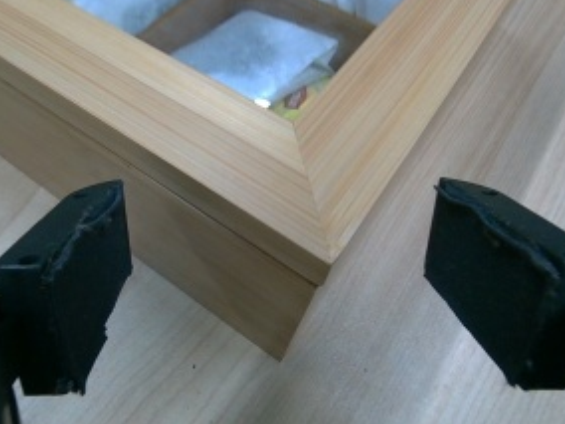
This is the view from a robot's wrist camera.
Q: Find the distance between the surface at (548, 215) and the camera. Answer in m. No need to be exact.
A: 0.19
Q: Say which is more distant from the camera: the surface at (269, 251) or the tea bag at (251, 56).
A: tea bag at (251, 56)
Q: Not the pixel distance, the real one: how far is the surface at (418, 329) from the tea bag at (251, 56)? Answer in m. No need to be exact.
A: 0.11
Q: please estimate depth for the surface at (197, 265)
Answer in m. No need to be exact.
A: 0.13
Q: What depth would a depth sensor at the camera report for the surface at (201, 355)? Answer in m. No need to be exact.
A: 0.15
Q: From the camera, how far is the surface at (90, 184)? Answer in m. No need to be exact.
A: 0.13
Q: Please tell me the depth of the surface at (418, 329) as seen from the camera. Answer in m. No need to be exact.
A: 0.16
